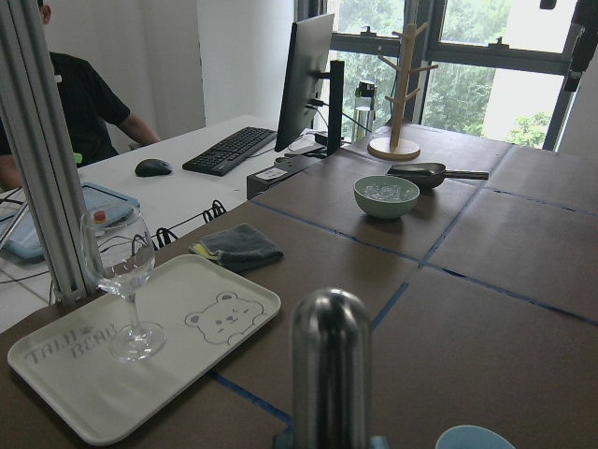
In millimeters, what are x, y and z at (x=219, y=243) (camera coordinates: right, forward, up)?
(-143, 773, -30)

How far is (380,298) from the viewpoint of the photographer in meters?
0.675

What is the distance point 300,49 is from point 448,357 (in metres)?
0.783

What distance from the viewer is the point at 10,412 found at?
1.579ft

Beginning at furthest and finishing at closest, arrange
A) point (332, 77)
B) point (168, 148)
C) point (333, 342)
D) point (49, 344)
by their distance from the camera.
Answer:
point (168, 148)
point (332, 77)
point (49, 344)
point (333, 342)

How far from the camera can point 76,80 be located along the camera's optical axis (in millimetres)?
1591

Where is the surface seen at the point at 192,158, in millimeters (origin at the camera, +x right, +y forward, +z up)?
(-343, 1398, 220)

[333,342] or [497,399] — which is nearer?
[333,342]

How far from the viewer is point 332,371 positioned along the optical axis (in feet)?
0.388

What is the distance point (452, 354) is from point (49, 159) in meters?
0.575

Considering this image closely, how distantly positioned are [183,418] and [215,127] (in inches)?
56.00

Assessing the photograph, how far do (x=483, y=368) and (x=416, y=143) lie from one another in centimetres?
84.6

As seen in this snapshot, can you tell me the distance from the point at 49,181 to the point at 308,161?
2.651 ft

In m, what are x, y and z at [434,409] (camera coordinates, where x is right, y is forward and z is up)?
(0.157, 0.503, -0.211)

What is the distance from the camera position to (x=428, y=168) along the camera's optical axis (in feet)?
3.481

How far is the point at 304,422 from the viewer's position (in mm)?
121

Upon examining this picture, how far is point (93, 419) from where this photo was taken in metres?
0.475

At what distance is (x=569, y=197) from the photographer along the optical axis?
1.018 m

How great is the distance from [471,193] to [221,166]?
73.0 cm

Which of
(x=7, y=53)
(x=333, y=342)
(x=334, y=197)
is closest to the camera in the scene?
(x=333, y=342)

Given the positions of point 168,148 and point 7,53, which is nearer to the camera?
point 7,53

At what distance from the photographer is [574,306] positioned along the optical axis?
671mm

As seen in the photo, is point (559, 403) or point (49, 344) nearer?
point (559, 403)
